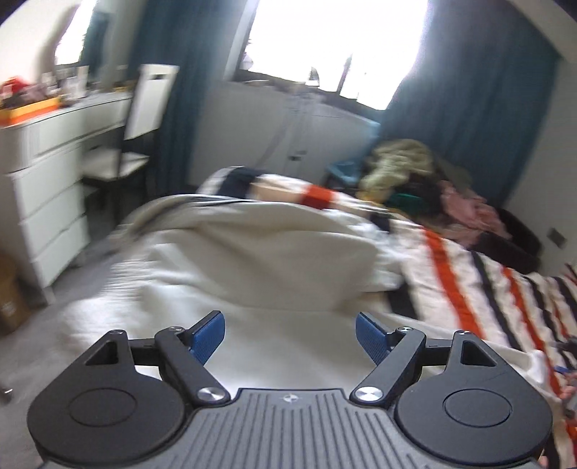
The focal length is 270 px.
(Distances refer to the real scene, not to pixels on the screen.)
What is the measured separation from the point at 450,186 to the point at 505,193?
0.919m

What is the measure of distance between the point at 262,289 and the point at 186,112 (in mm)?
1635

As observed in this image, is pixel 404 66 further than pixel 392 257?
Yes

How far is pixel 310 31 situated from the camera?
141.4cm

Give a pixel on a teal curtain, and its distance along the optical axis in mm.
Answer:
(480, 105), 1386 mm

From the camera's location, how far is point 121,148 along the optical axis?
0.978 metres

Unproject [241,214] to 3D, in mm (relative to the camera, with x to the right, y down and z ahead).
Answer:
(-76, -58, 402)

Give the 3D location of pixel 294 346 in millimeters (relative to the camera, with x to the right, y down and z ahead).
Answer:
(4, 119, 333)

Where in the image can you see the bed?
(465, 274)

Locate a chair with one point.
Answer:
(133, 144)

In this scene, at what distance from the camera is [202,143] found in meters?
1.724

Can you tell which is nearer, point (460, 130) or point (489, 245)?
point (489, 245)

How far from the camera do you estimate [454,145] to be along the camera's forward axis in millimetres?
1590

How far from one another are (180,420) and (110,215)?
1807 mm

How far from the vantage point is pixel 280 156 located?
1.740m

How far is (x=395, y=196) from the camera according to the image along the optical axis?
4.592 ft

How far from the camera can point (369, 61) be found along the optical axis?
58.79 inches

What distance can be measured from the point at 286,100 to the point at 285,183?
1.155 meters

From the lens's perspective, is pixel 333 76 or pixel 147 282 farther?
pixel 333 76

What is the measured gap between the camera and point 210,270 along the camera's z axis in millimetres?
363

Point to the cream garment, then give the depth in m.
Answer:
(259, 267), 0.383 m
